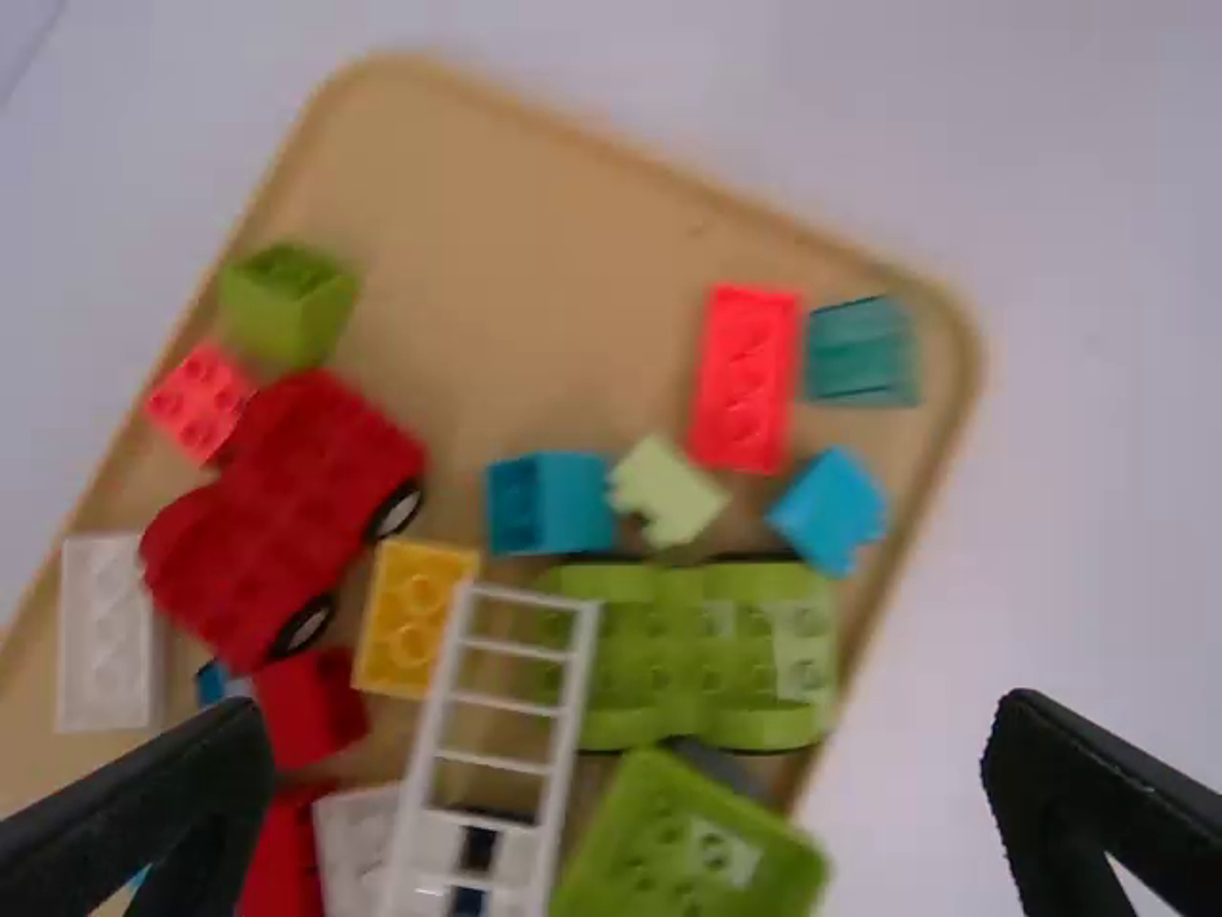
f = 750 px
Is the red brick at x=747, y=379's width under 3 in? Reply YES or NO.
YES
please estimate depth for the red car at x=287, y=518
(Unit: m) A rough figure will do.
about 0.24 m
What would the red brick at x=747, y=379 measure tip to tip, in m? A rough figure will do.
about 0.06 m
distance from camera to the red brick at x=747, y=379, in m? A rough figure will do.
about 0.25 m
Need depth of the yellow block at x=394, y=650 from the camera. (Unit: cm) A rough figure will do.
about 24 cm
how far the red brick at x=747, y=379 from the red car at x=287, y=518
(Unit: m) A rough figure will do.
about 0.16 m
